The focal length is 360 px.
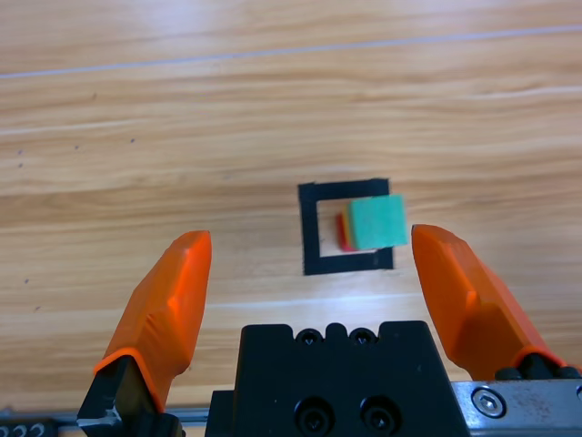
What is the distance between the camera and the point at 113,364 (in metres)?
0.080

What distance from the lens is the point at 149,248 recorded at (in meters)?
0.413

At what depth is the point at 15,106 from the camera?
42.2 cm

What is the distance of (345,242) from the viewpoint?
403mm

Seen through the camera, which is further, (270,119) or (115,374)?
(270,119)

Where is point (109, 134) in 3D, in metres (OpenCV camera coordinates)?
(-0.212, -0.102, 0.417)

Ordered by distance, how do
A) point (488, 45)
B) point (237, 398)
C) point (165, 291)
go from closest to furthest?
point (237, 398)
point (165, 291)
point (488, 45)

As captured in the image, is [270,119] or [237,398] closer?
[237,398]

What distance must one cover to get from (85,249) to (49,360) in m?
0.137

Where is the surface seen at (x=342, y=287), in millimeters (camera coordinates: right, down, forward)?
(59, 74, 403)

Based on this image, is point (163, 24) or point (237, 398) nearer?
point (237, 398)

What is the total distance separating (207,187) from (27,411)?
0.337m

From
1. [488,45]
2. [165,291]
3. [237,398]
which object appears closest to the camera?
[237,398]

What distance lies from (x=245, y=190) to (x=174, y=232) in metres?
0.095

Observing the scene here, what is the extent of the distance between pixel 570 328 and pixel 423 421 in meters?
0.447

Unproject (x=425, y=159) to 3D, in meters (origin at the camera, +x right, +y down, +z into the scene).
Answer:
(0.152, -0.069, 0.401)

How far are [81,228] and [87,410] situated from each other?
0.403 meters

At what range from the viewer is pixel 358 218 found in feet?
1.036

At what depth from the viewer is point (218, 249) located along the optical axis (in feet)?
1.343

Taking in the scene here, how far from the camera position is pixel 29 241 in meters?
0.418

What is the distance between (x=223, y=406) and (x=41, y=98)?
48.3cm

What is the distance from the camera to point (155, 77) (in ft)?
1.363

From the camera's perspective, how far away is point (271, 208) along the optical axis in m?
0.408
